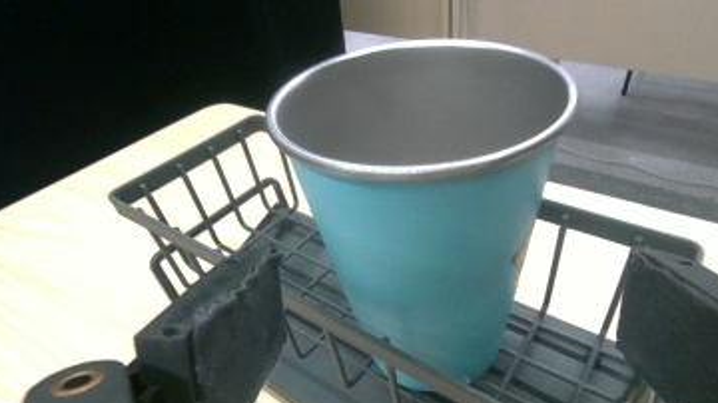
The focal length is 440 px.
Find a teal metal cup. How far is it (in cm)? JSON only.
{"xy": [427, 228], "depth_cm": 10.7}
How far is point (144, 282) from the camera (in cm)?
30.1
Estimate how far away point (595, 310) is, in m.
0.259
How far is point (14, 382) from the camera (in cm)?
24.8
